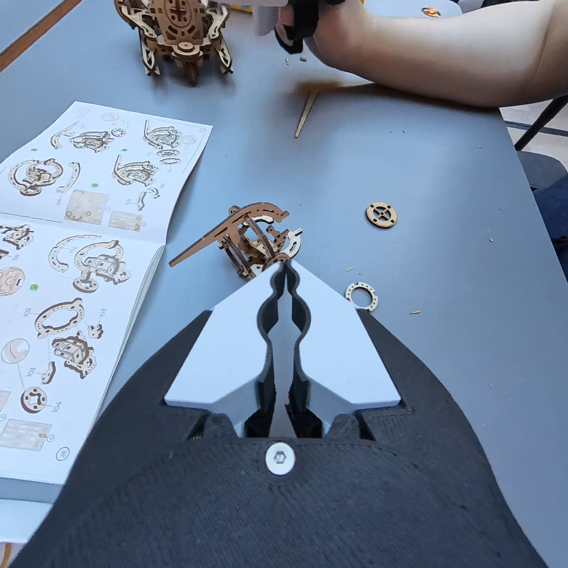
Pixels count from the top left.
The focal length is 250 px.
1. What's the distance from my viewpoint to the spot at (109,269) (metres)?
0.176 m.
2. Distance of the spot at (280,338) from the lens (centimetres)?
17.7 cm.
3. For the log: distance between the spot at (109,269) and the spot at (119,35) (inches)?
13.5 in.
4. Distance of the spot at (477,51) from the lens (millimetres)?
278 mm.
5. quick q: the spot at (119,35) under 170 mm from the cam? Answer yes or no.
No.
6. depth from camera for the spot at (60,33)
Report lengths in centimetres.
30.7 cm.
